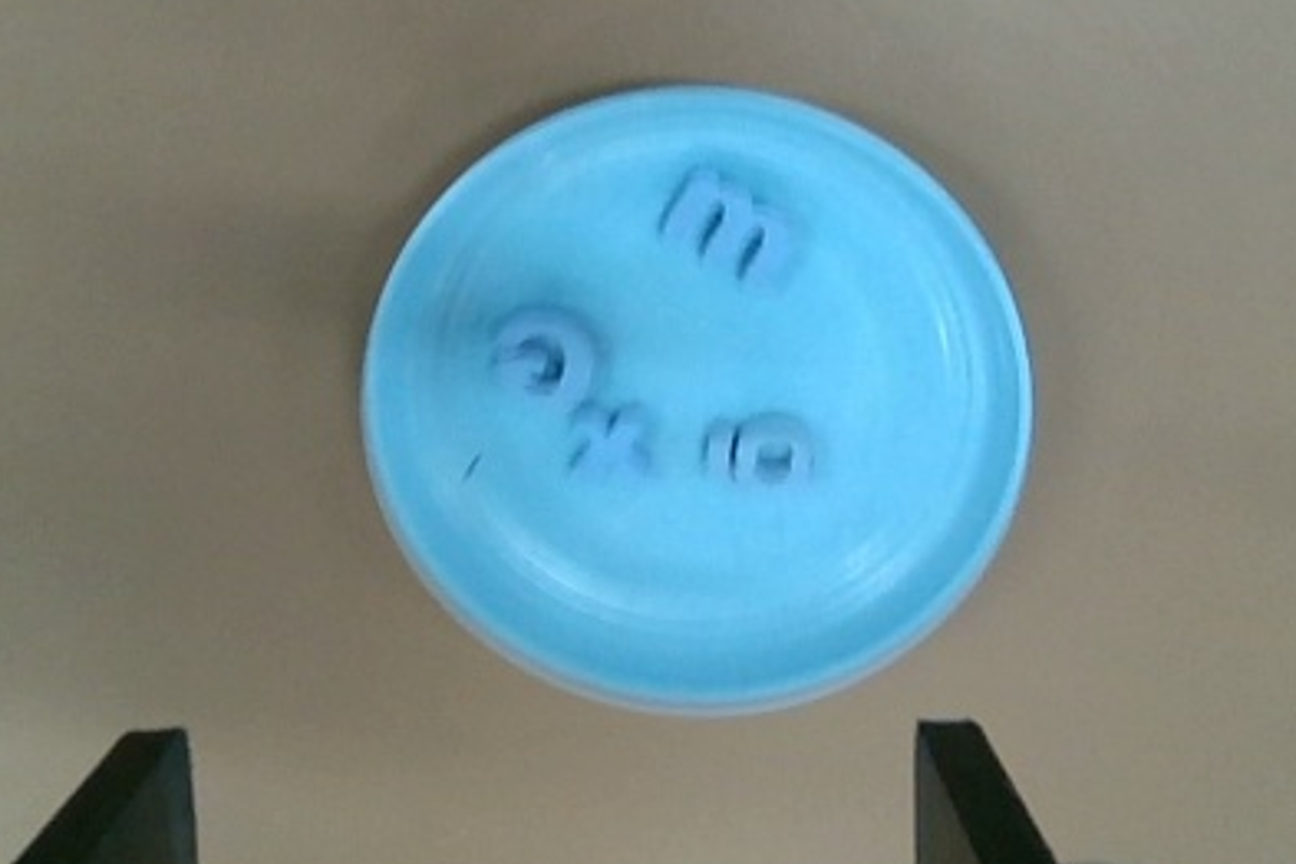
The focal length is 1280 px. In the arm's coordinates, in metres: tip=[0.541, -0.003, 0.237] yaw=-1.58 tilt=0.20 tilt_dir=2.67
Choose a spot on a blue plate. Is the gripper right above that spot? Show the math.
Blue plate: at (700, 377)
Going straight down, the gripper lands at: (663, 259)
Gap right in the picture ≈ 0.011 m
Gap up in the picture ≈ -0.038 m
Picture right, in the arm's axes = (cos(yaw), sin(yaw)) = (cos(-1.58), sin(-1.58)) = (-0.009, -1.000)
Picture up, in the arm's axes = (-sin(yaw), cos(yaw)) = (1.000, -0.009)
Move = gap right × picture right + gap up × picture up = 0.011 × (-0.009, -1.000) + (-0.038) × (1.000, -0.009) = (-0.038, -0.011) m
Target = tip + move = (0.541, -0.003) + (-0.038, -0.011) = (0.503, -0.014) m
Length of the move = √((-0.038)² + (-0.011)²) = 0.040 m
Lined up (within 0.02 m)? 0.040 ≥ 0.02, so no
